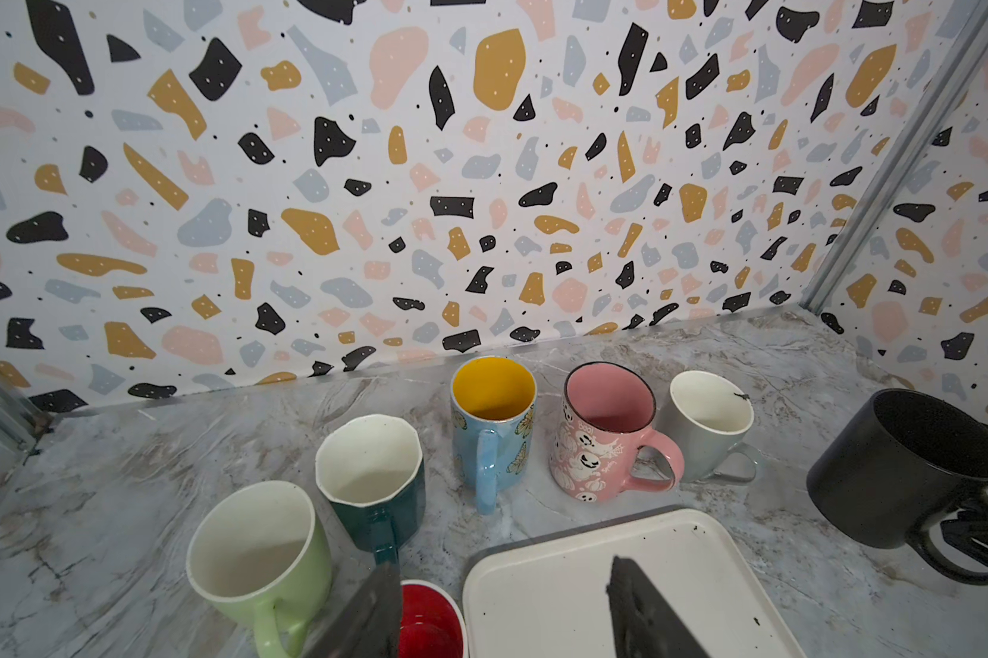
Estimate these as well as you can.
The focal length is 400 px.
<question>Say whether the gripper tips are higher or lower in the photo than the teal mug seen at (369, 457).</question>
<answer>lower</answer>
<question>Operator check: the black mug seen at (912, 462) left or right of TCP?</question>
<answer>right</answer>
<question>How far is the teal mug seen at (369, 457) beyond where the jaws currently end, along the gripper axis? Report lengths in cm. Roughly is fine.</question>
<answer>23 centimeters</answer>
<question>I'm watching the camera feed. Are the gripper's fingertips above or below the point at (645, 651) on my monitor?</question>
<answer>above</answer>
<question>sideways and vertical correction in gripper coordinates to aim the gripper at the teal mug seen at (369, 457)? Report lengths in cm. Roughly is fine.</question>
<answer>12 centimeters left and 16 centimeters down</answer>
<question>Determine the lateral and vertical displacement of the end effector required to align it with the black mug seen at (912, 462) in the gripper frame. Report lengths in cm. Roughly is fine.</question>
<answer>28 centimeters right and 10 centimeters down</answer>
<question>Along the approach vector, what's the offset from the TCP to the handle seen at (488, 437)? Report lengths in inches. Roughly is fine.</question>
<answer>9 inches</answer>
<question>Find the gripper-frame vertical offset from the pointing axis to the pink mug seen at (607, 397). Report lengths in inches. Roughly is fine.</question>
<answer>5 inches down</answer>
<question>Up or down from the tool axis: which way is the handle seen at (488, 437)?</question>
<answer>down</answer>
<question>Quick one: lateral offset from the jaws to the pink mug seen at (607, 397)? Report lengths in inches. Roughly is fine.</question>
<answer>4 inches right</answer>
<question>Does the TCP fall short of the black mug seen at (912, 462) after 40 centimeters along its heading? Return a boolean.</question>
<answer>false</answer>
